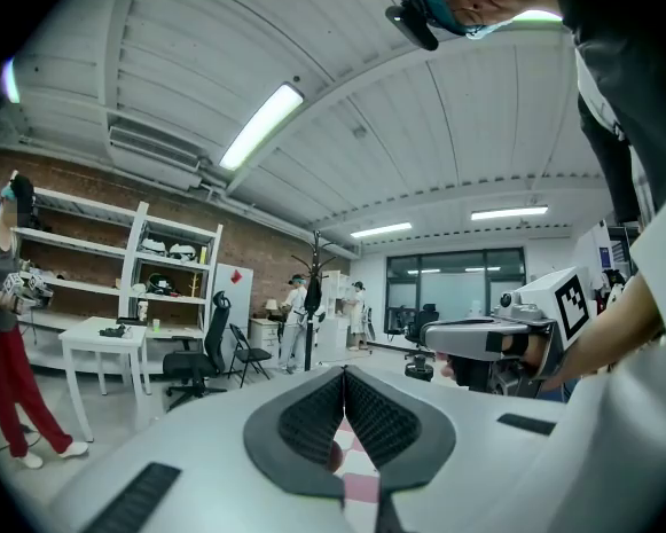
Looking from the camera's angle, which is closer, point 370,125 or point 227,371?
point 370,125

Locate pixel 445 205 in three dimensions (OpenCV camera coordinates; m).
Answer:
(2.008, -1.136, 2.719)

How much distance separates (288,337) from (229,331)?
881 mm

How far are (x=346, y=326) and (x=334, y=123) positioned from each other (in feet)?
12.850

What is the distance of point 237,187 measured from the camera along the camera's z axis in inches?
107.48

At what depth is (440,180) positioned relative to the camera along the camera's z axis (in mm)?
2151

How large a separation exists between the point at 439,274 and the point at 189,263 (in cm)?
507.3

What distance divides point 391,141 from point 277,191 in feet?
6.549

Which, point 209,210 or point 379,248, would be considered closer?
point 209,210

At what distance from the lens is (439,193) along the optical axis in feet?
7.628

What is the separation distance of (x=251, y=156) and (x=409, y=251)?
13.744ft

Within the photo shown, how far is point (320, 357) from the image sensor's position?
3.315 metres

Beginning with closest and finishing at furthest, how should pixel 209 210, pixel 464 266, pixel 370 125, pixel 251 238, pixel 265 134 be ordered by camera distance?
pixel 265 134, pixel 370 125, pixel 209 210, pixel 251 238, pixel 464 266

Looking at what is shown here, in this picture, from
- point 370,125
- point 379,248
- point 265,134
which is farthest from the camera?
point 379,248

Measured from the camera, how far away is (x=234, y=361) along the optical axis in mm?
2140

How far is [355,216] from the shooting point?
3.288 metres

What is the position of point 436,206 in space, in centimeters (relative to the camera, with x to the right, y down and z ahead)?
(187.3, -112.8, 281.9)

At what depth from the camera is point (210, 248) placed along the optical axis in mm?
2403

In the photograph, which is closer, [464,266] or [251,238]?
[251,238]

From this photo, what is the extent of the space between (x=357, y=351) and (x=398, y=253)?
113.28 inches

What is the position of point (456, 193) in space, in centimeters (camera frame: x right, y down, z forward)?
(182.2, -113.3, 215.2)

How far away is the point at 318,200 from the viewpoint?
10.116ft

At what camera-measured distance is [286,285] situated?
366.9cm
